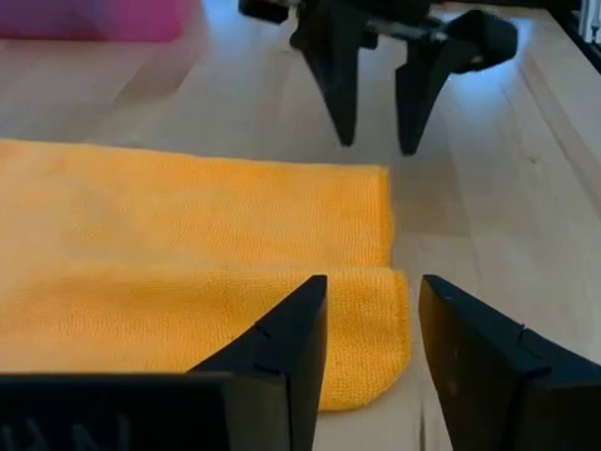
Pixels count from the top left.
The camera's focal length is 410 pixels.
**Question:** depth from camera for the point at (x=69, y=262)
Roughly is fine. Reply in plain English.
**Answer:** The depth of the point at (x=69, y=262) is 9 in.

**Question:** What's the depth to the point at (x=337, y=55)? Roughly is fine. Reply in plain English.
**Answer:** The point at (x=337, y=55) lies at roughly 9 in from the camera.

**Question:** Estimate depth: the point at (x=215, y=124). Roughly is fine. Reply in plain English.
**Answer:** The distance between the camera and the point at (x=215, y=124) comes out to 13 in.

**Question:** Which has more distance from the camera: the point at (x=49, y=343) or the point at (x=289, y=132)? Reply in plain English.
**Answer:** Of the pair the point at (x=289, y=132) and the point at (x=49, y=343), the one farther out is the point at (x=289, y=132).

**Question:** Check the photo: how much farther is the point at (x=460, y=122) than the point at (x=202, y=276)? Roughly is fine. Reply in plain English.
**Answer:** With the point at (x=202, y=276) set to zero depth, the point at (x=460, y=122) sits at 4 in.

